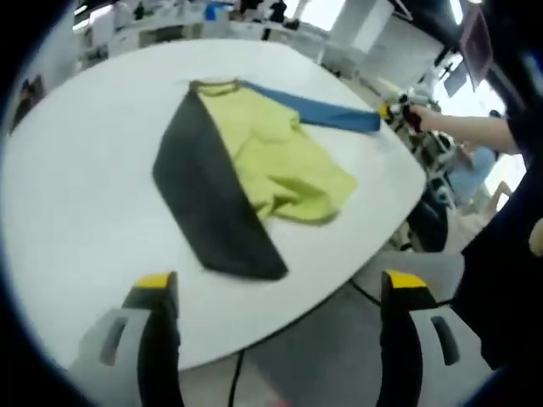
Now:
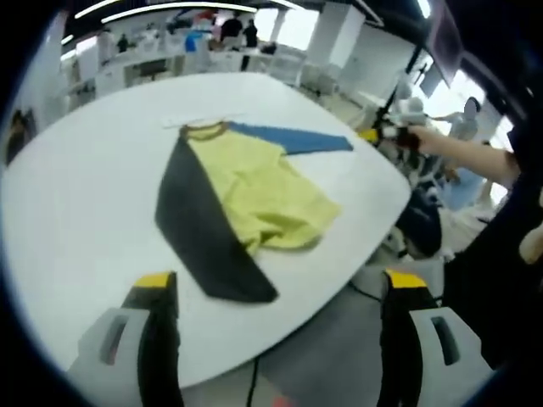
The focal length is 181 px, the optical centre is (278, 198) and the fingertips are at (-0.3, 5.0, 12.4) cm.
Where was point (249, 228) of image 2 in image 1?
[261, 190]
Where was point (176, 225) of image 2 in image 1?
[177, 180]
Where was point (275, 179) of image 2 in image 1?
[290, 143]
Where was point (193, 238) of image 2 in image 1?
[195, 196]
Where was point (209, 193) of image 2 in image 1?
[218, 148]
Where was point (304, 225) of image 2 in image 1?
[321, 195]
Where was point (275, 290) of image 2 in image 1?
[285, 265]
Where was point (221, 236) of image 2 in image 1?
[227, 195]
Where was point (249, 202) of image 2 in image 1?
[262, 162]
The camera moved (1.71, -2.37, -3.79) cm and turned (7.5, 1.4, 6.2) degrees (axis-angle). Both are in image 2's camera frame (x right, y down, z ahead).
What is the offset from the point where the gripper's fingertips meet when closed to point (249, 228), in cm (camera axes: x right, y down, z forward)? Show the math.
Match in image 1: (261, 190)
Lens distortion: too large to triangulate
Depth by eye: about 27.8 cm
Right of the camera: about -4.6 cm
Down from the camera: about 4.7 cm
Offset = (right, down, depth) - fingertips = (-4.6, 4.7, 27.8) - (-0.3, 5.0, 12.4) = (-4.3, -0.3, 15.4) cm
Between the fingers? no
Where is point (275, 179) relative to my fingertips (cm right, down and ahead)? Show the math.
Match in image 1: (290, 143)
Lens distortion: too large to triangulate
Depth by eye: about 37.4 cm
Right of the camera = (x - centre x) * depth / focal length = (275 - 278) * 37.4 / 181 = -0.6 cm
Down from the camera = (y - centre y) * depth / focal length = (179 - 198) * 37.4 / 181 = -3.9 cm
Offset = (right, down, depth) - fingertips = (-0.6, -3.9, 37.4) - (-0.3, 5.0, 12.4) = (-0.3, -8.9, 25.0) cm
Between the fingers? no
